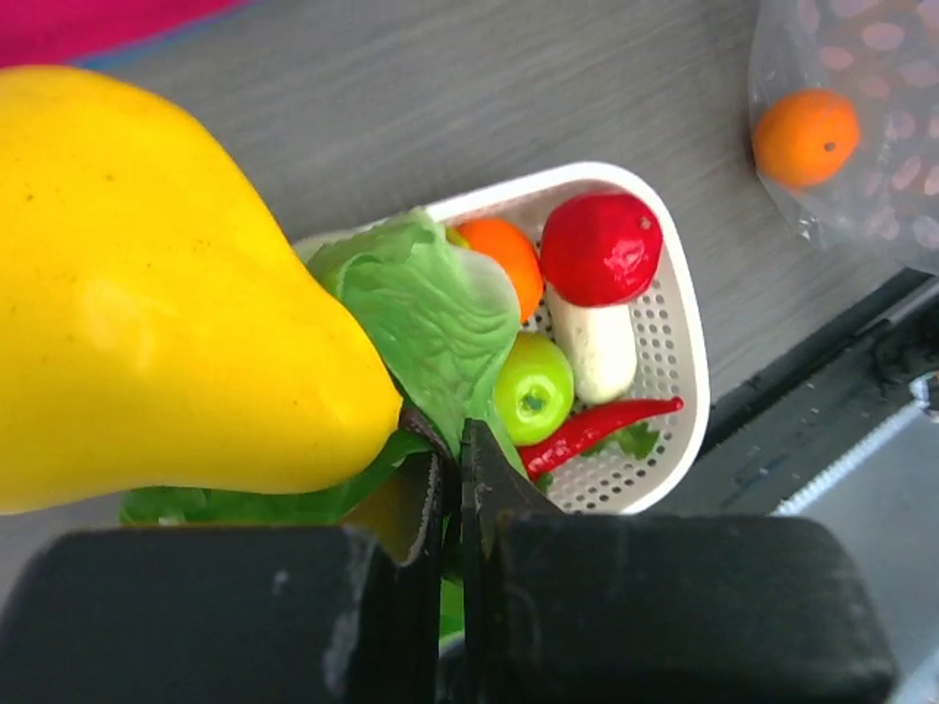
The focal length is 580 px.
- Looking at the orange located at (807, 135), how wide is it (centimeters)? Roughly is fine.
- ~7 centimeters.
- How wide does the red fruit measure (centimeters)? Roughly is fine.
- ~7 centimeters.
